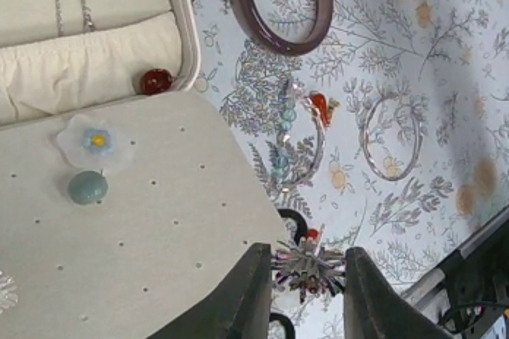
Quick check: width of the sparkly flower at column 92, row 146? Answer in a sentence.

To grasp the sparkly flower at column 92, row 146, the gripper must open about 2.9 centimetres.

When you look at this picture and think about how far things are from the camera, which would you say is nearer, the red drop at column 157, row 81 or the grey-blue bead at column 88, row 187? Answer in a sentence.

Comparing the red drop at column 157, row 81 and the grey-blue bead at column 88, row 187, the smaller distance from the camera belongs to the grey-blue bead.

